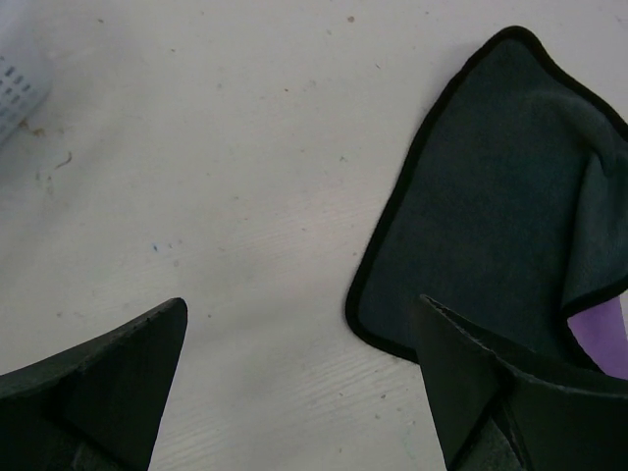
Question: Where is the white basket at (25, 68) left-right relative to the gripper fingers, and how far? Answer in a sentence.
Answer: Measured left/right from the fingertips, the white basket sits 6.7 inches to the left.

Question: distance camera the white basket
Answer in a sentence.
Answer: The depth of the white basket is 9.1 inches.

